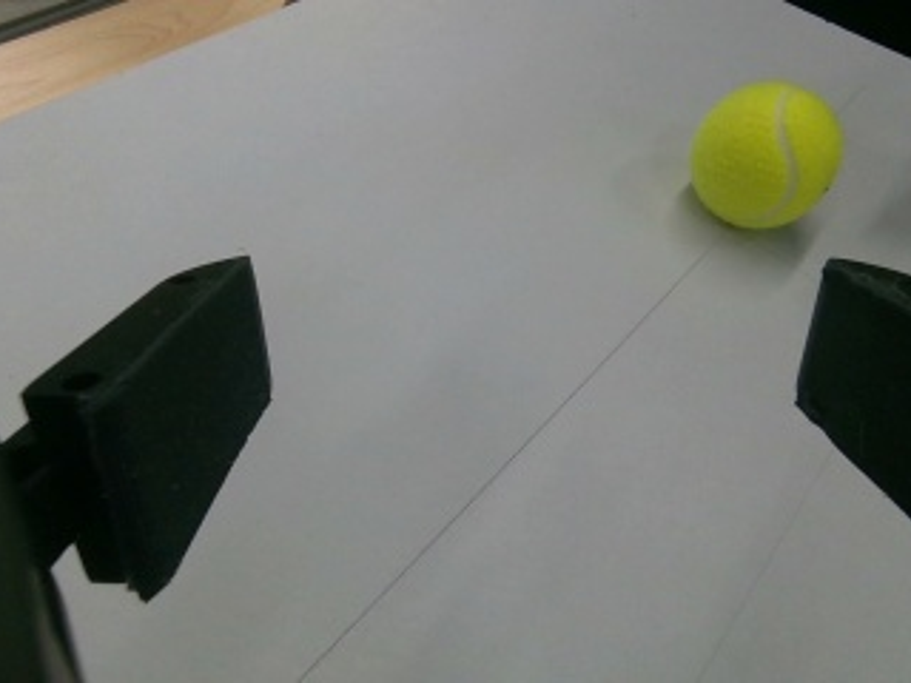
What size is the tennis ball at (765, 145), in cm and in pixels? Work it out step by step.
Physical size ≈ 6.3 cm
Endpoints: (765, 83), (765, 226)
Size in pixels = 226 - 83 = 143 px
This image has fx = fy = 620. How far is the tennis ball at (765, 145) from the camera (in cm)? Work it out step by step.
Depth = focal length × physical size / size in pixels = 620 × 6.3 / 143 = 27.3 cm
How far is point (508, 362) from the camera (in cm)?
25.3
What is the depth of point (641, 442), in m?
0.239
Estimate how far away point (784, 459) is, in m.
0.242
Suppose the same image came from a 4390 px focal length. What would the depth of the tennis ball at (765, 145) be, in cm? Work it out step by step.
Depth = focal length × physical size / size in pixels = 4390 × 6.3 / 143 = 193.4 cm
